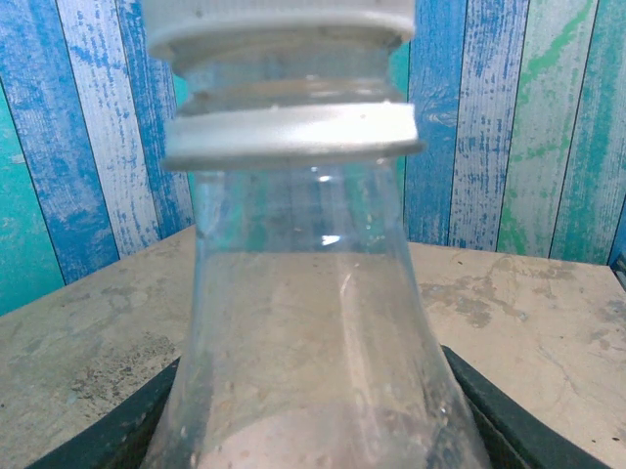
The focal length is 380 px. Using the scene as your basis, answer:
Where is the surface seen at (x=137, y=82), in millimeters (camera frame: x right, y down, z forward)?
(-297, -256, 635)

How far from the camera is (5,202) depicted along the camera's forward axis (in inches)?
18.71

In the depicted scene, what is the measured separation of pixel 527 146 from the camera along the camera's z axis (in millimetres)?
584

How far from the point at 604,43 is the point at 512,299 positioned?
14.56 inches

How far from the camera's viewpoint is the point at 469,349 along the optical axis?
38.0cm

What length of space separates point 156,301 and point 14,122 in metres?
0.287

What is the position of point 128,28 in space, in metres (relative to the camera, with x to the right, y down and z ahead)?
(-0.301, -0.333, 0.610)

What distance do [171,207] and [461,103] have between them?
0.546 m

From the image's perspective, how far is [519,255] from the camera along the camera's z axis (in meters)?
0.583

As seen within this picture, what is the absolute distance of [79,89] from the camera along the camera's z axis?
1.796ft

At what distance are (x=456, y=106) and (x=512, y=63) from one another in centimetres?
9.4

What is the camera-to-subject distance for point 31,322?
0.449 metres

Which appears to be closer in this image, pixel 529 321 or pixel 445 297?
pixel 529 321

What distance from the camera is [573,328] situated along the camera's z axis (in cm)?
40.6

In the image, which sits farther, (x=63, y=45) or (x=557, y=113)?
(x=557, y=113)

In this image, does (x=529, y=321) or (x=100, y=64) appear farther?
(x=100, y=64)

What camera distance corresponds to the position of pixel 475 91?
1.926ft
